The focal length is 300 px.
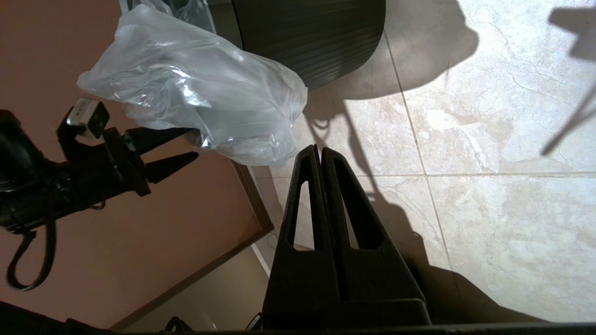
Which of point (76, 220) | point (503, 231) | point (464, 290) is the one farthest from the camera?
point (76, 220)

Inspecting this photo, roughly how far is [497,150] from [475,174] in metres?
0.049

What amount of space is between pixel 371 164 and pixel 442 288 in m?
0.271

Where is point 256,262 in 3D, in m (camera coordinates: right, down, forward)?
(-0.162, 0.378, 1.227)

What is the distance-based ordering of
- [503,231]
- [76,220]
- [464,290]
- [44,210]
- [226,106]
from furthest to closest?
[76,220]
[464,290]
[503,231]
[44,210]
[226,106]

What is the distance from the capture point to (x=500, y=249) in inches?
17.45

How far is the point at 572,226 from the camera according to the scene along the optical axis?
36.1 cm

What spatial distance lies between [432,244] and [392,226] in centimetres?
8.2

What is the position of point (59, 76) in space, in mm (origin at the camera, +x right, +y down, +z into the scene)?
(-554, -219, 707)

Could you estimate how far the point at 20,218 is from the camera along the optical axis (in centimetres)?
32.6

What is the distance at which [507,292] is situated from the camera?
0.466 m

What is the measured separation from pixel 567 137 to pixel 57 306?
3.284 feet

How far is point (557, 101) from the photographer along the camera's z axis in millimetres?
321

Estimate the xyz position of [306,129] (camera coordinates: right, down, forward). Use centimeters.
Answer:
(2.1, -8.9, 67.4)

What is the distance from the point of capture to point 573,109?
315 mm

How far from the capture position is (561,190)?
35.4 centimetres

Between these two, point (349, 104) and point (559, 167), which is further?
point (349, 104)

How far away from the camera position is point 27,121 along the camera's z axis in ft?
2.213

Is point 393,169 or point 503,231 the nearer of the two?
point 503,231

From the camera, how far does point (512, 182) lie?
0.391m

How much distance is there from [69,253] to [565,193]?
3.109 ft

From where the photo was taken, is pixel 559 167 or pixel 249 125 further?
pixel 559 167

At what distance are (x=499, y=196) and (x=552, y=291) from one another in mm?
151
